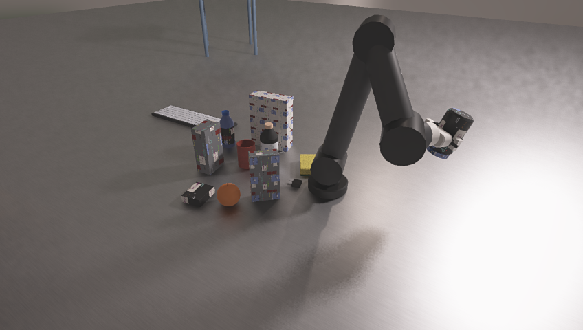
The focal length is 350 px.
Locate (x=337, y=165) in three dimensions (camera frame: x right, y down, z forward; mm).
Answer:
(146, 1, 1092)

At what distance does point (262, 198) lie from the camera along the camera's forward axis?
3.750 ft

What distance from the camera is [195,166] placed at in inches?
52.28

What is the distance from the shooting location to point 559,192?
3.962 feet

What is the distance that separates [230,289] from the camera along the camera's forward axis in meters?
0.850

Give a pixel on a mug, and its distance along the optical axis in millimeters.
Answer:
(244, 152), 1278 millimeters

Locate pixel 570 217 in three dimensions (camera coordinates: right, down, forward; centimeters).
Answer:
(88.1, 16.6, 109.2)

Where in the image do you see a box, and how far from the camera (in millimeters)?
(273,113), 1365 millimeters

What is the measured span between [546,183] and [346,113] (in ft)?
2.704

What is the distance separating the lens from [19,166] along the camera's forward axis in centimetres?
131.7

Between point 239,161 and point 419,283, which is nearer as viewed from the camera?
point 419,283

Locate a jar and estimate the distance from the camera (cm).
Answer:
[454,127], 96.1 cm

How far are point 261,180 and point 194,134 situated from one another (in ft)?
1.017

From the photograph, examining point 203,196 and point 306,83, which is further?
point 306,83

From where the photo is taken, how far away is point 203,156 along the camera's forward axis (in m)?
1.247

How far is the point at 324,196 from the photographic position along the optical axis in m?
1.155

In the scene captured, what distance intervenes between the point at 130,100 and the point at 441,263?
5.670 ft

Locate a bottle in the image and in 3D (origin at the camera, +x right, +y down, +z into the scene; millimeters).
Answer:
(227, 130), at (-262, -142, 1414)

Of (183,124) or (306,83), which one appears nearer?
(183,124)

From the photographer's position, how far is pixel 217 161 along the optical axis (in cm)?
130.1

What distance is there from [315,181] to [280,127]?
12.12 inches
